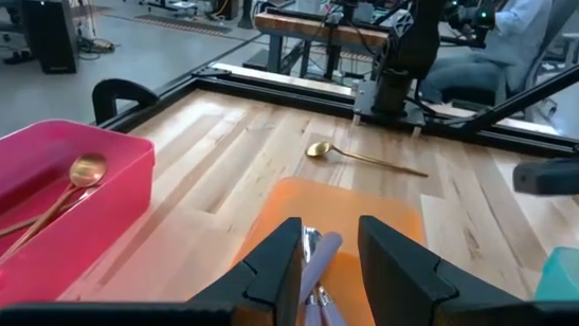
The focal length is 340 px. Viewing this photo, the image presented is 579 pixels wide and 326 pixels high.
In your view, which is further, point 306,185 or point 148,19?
point 148,19

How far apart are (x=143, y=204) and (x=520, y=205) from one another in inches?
18.10

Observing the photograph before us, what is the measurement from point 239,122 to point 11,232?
0.33 meters

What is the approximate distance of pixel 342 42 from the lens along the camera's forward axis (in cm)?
158.8

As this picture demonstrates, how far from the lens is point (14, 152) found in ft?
1.08

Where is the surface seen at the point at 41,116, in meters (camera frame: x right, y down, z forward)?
(-1.650, -0.305, 2.342)

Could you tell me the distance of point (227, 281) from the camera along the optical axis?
64 millimetres

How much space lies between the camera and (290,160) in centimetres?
47.6

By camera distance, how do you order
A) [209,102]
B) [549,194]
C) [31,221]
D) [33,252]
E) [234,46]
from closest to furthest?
[549,194] < [33,252] < [31,221] < [209,102] < [234,46]

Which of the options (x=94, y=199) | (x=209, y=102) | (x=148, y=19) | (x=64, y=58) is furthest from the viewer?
(x=148, y=19)

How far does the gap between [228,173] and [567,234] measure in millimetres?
420

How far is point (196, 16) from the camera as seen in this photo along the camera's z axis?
5525 mm

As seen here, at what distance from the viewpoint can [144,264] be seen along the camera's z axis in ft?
0.97

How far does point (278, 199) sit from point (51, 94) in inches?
118.31

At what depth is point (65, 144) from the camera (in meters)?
0.37

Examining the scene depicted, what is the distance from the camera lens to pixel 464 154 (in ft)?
1.82

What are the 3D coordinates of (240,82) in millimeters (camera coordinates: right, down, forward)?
(-97, -162, 698)

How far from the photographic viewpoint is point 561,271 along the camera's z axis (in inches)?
9.60

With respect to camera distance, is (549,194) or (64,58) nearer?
(549,194)

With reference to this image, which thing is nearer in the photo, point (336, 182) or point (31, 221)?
point (31, 221)

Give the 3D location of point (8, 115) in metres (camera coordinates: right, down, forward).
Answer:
(-1.833, -0.306, 2.304)

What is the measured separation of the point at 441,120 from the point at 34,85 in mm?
3199

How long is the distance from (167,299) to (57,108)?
2.72 m
